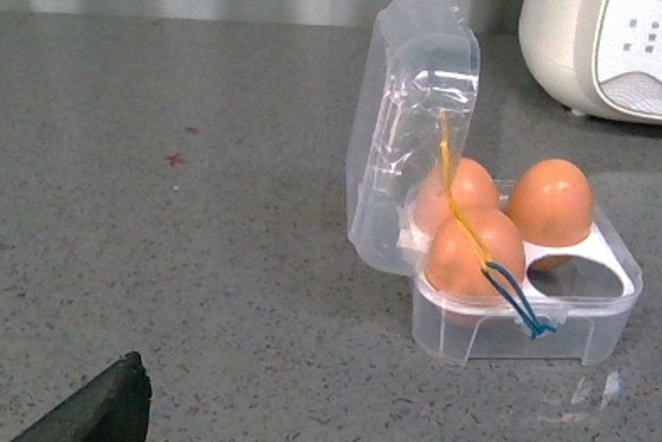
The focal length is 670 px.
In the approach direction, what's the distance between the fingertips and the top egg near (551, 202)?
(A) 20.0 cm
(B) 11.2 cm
A
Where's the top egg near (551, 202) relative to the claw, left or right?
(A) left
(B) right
B
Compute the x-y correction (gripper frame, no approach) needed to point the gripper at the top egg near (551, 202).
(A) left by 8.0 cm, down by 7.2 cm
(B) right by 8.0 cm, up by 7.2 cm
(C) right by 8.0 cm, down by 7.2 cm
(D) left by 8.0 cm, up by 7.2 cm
C
